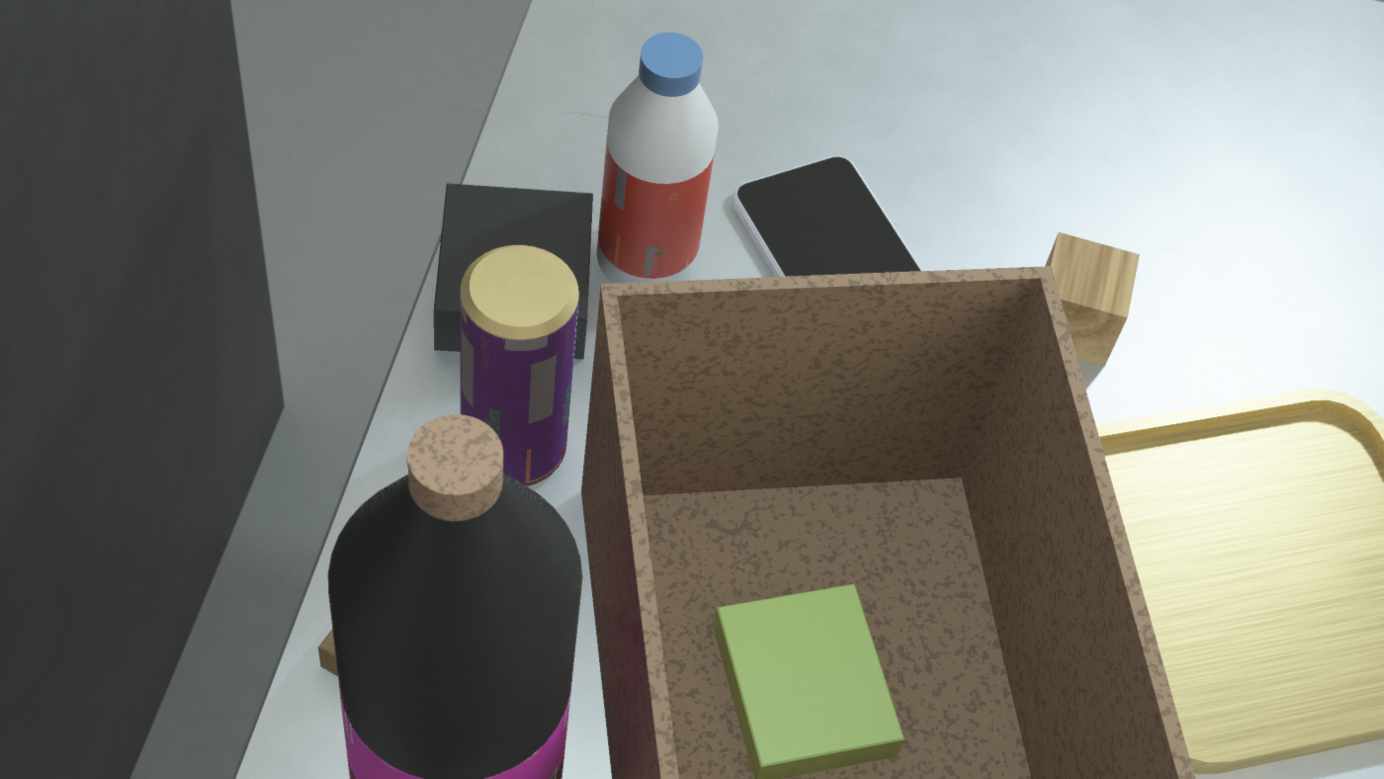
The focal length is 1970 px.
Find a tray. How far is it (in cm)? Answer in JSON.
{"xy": [1260, 568], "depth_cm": 99.0}
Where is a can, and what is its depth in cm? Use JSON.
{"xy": [520, 355], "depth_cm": 88.0}
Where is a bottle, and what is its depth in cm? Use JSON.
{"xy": [455, 618], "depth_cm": 64.7}
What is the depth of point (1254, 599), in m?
0.980
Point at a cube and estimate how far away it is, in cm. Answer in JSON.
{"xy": [1093, 293], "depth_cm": 102.7}
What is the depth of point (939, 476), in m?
1.000
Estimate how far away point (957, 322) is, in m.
0.887
